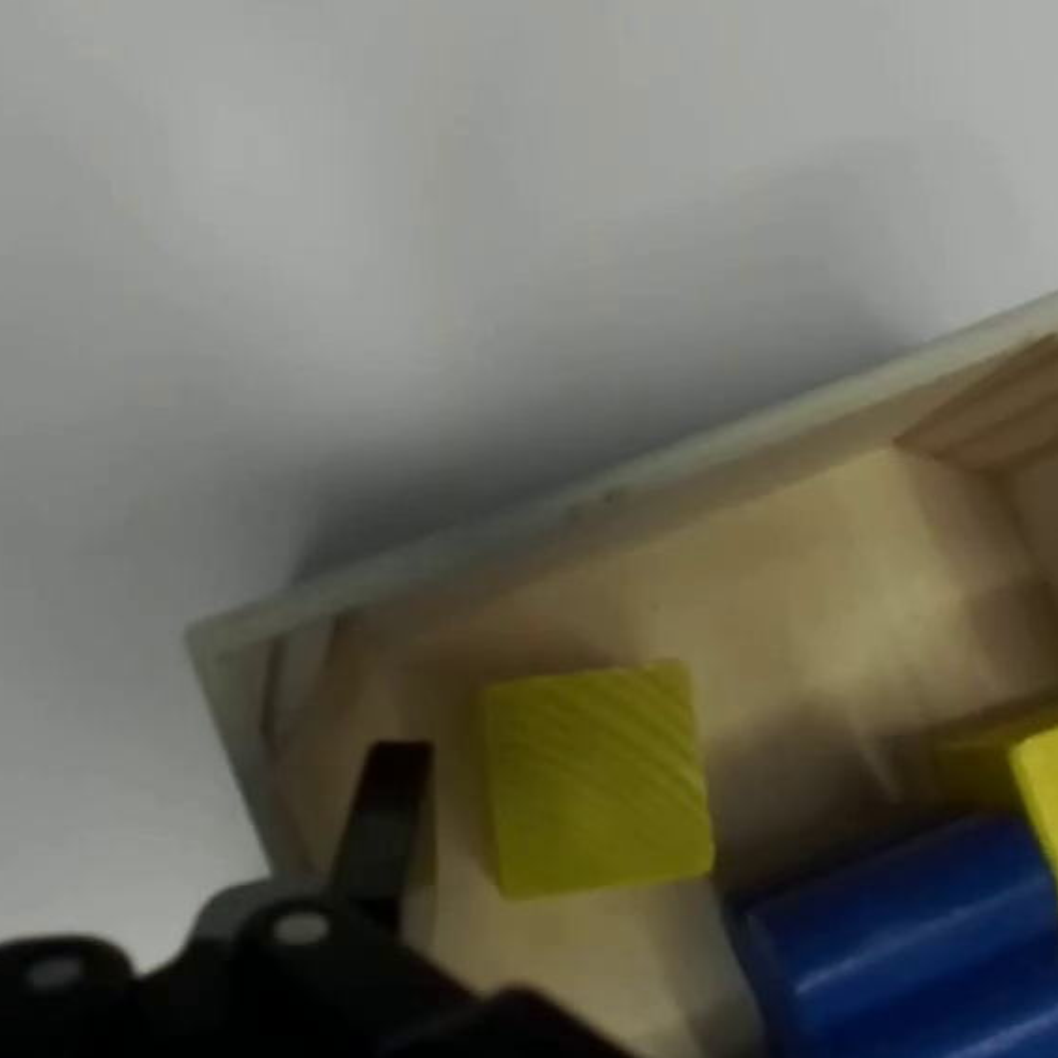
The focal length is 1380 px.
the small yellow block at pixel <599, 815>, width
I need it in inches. 1.2
